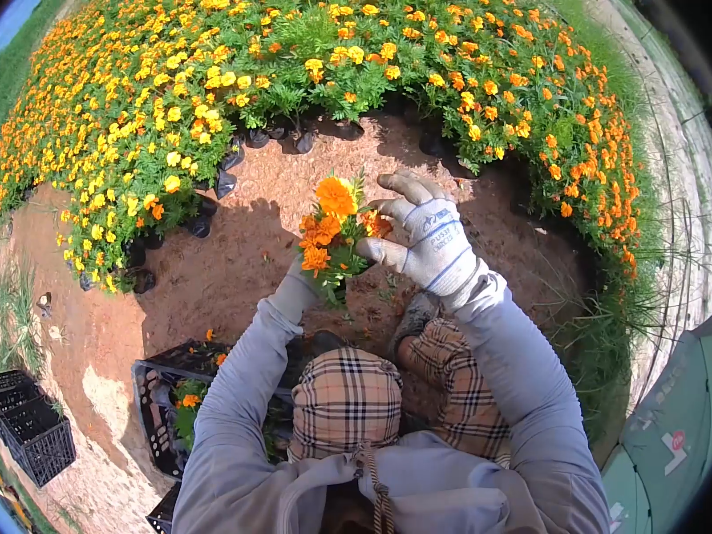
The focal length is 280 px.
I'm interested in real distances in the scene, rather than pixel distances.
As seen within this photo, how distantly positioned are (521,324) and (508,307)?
0.027 m

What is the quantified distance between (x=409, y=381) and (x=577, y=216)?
72.0 cm

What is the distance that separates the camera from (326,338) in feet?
2.267

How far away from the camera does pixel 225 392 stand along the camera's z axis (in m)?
0.304

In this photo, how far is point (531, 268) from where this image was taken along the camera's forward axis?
0.787m

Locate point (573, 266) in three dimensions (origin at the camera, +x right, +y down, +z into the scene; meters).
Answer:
(0.818, -0.010, 0.790)

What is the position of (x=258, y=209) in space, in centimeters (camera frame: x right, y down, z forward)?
(-27.9, -16.9, 75.1)

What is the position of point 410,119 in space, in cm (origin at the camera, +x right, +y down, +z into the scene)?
(17.2, -44.5, 73.6)

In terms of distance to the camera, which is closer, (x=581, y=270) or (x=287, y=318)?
(x=287, y=318)

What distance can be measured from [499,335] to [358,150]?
0.664m

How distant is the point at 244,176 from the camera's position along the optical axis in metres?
0.751

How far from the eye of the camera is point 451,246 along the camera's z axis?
252mm

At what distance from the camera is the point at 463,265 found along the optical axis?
253 millimetres

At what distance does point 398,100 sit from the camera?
2.417 feet

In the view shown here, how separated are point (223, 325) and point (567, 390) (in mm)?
820

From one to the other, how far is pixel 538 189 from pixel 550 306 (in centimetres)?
40.9

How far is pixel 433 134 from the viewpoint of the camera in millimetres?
709

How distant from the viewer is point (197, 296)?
737mm

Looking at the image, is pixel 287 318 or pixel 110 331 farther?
pixel 110 331

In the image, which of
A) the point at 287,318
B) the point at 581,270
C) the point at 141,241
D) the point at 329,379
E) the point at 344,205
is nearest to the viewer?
the point at 344,205

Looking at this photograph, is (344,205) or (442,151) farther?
(442,151)

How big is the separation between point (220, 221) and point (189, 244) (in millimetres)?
129

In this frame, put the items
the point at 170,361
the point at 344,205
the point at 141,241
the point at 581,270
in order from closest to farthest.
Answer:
the point at 344,205, the point at 170,361, the point at 141,241, the point at 581,270
